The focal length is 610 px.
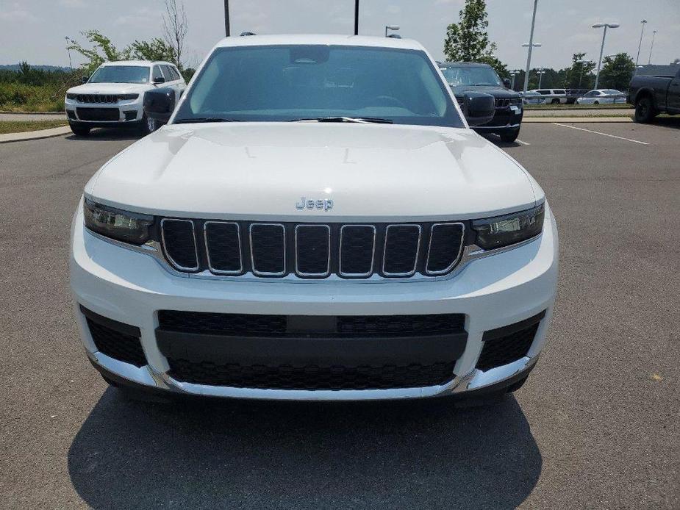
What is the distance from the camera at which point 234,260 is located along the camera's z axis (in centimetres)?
215

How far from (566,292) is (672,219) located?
132 inches

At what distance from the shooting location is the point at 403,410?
2.62m

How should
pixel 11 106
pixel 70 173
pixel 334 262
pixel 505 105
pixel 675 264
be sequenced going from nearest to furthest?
pixel 334 262 < pixel 675 264 < pixel 70 173 < pixel 505 105 < pixel 11 106

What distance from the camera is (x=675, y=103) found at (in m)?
16.8

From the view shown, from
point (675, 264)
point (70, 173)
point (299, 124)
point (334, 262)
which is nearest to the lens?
point (334, 262)

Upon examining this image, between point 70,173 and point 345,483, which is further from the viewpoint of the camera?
point 70,173

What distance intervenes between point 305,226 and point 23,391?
6.07ft

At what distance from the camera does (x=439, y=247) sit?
2184 mm

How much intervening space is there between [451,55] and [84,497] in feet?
115

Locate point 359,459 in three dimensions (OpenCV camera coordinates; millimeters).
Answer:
(78, 832, 2479)

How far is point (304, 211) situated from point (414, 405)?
84 centimetres

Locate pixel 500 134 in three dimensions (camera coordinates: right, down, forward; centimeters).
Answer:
(370, -278, 1402)

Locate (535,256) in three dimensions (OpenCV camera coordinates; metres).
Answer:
(0.75, 0.01, 2.35)

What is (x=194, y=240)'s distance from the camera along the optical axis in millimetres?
2143

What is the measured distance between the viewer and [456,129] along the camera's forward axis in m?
3.37

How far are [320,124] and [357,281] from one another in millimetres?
1364

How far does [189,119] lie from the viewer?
11.4 feet

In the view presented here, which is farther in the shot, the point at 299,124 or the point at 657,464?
the point at 299,124

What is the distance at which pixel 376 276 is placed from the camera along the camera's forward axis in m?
2.15

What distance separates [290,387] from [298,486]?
16.2 inches

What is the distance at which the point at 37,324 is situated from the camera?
377 centimetres

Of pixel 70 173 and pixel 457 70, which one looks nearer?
pixel 70 173
